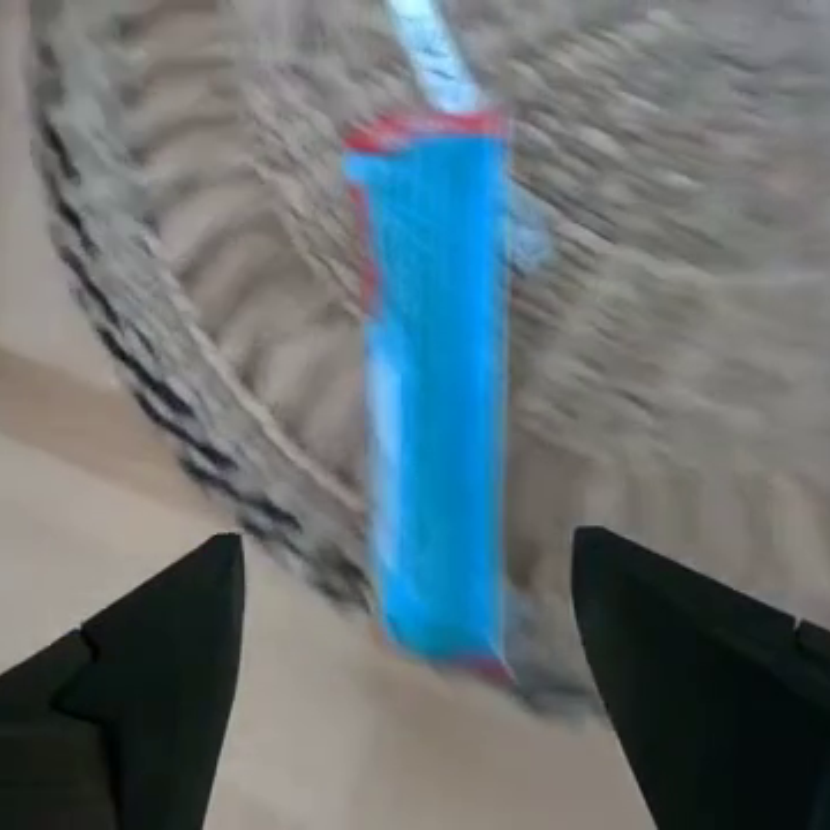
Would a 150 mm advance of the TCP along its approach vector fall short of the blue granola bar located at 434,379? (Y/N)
N.
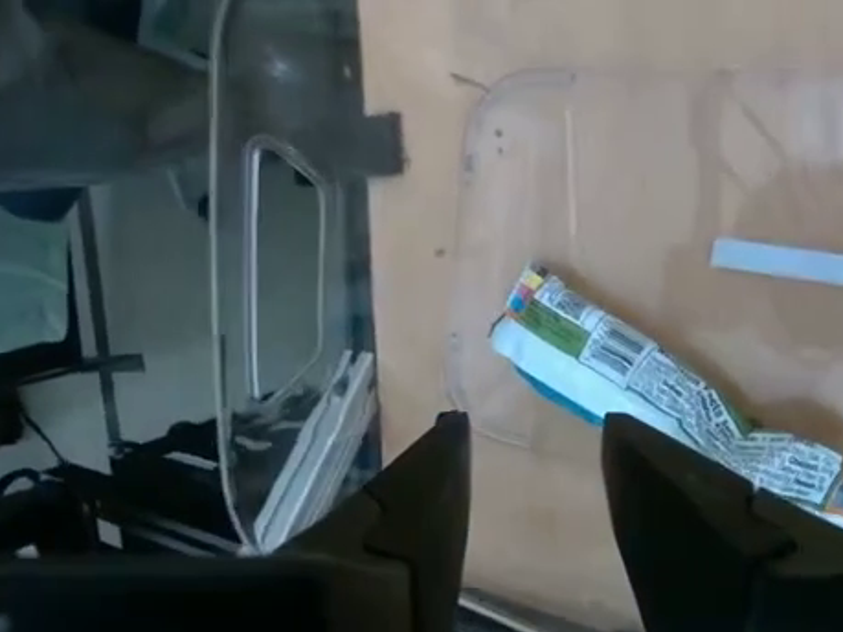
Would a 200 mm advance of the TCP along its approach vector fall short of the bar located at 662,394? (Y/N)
N.
